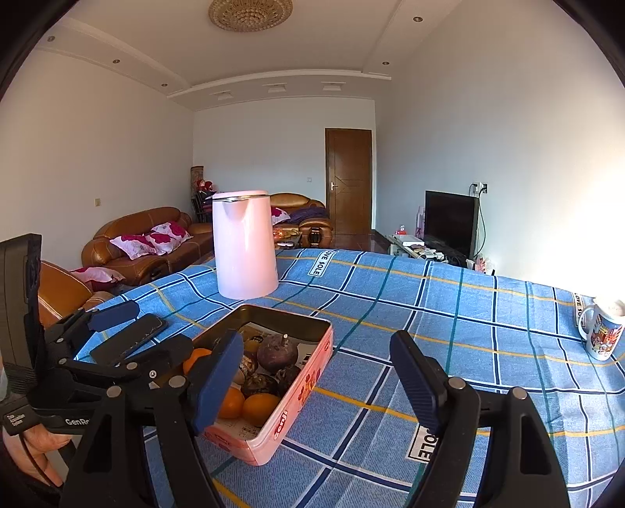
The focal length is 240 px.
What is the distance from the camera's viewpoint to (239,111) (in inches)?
143.97

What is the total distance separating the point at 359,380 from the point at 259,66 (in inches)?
154.42

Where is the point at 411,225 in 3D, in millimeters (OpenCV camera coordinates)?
(1204, -544, 2797)

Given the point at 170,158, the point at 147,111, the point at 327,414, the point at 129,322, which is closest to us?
the point at 327,414

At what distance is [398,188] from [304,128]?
6.915 feet

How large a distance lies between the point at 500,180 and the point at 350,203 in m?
3.363

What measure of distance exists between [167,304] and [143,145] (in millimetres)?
3549

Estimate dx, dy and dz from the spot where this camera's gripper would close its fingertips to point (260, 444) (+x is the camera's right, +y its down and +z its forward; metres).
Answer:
(-0.044, 0.101, 0.019)

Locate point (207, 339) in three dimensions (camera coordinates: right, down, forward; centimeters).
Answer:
(-14.3, 9.3, 28.6)

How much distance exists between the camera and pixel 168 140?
303.9 centimetres

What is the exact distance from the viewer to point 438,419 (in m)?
0.064

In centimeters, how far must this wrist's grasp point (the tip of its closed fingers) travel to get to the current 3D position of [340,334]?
23.6

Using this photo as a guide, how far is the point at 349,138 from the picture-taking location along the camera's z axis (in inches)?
157.27

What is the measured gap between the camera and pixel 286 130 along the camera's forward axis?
385.7cm

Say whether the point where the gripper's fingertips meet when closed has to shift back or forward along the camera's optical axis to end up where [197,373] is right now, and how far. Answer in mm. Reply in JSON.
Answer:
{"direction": "back", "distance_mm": 48}

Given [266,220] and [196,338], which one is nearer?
[196,338]

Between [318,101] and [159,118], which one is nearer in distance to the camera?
[159,118]

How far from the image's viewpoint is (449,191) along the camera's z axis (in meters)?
1.859

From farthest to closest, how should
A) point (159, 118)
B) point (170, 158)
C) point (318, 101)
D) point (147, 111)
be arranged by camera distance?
point (318, 101) → point (170, 158) → point (159, 118) → point (147, 111)

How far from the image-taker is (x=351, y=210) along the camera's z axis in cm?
445.5

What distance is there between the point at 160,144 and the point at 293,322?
407.4cm

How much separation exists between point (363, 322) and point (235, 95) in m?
4.519

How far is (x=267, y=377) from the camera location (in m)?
0.243

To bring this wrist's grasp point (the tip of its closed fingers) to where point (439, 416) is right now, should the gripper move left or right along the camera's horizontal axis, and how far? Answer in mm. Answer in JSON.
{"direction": "right", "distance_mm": 43}

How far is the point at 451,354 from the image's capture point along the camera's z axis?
0.943 feet

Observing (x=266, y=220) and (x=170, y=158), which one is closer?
(x=266, y=220)

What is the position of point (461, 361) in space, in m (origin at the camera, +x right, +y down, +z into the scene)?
(0.204, 0.128, 0.271)
